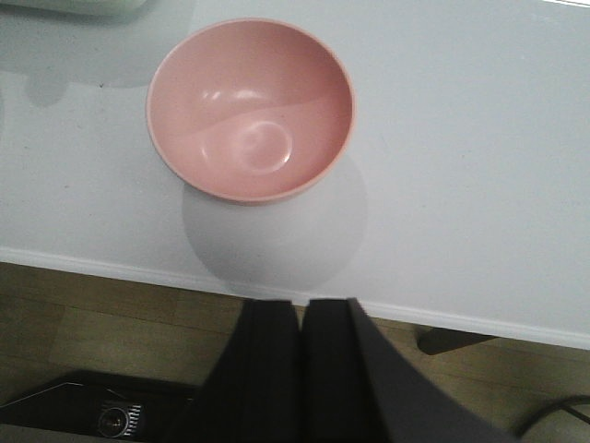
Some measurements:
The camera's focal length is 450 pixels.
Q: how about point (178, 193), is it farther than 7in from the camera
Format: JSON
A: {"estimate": true}
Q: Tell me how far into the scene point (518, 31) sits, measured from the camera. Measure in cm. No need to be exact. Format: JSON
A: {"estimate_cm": 40}
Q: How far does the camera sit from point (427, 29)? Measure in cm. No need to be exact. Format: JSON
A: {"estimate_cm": 40}
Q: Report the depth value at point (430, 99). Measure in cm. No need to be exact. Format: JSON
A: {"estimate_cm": 37}
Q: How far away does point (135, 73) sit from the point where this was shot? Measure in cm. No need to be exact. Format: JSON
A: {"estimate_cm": 37}
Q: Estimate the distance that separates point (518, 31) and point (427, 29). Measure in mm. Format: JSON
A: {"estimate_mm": 80}
